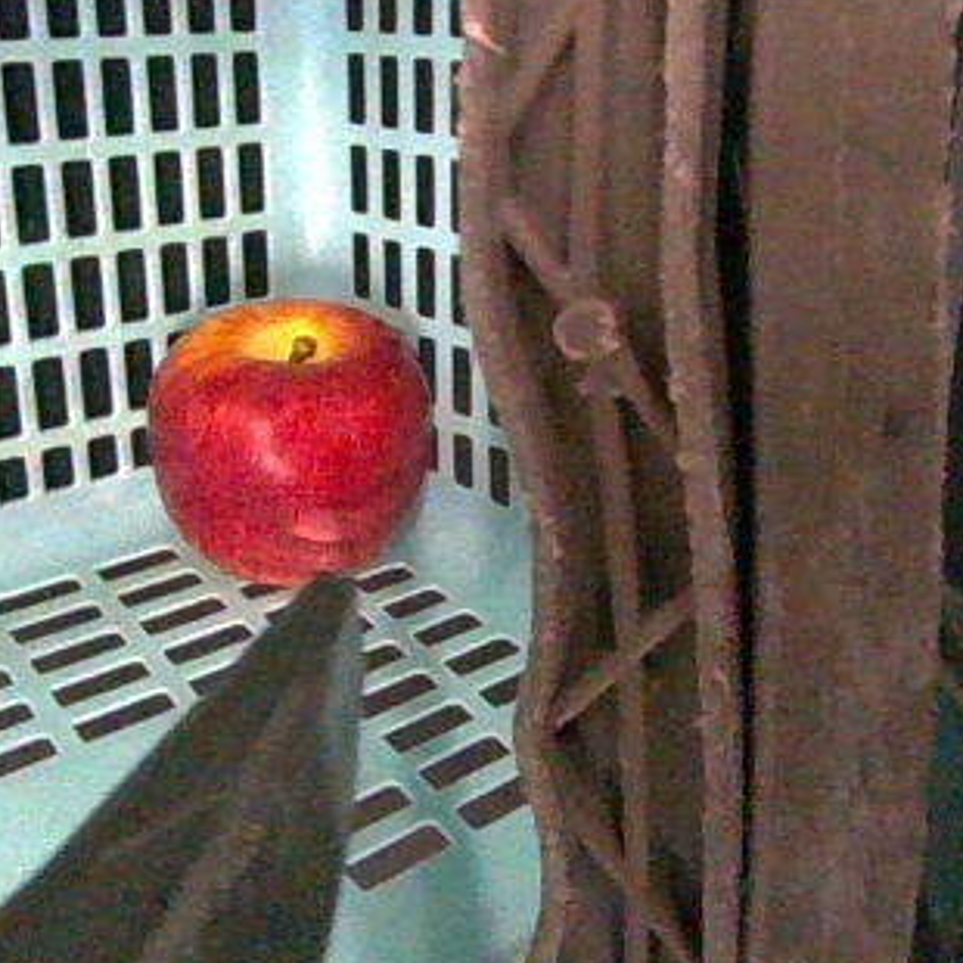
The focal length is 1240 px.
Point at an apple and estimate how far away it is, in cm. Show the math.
Pixel: (290, 439)
Endpoints: (150, 444), (430, 444)
Apparent span = 430 - 150 = 280 px
True span ≈ 7.7 cm
Depth = focal length * true span / apparent span = 1240 * 7.7 / 280 = 34.1 cm
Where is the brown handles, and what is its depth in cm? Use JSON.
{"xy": [840, 212], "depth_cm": 7.0}
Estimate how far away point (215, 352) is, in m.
0.340
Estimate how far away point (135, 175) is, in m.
0.353
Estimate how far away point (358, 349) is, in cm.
34.7
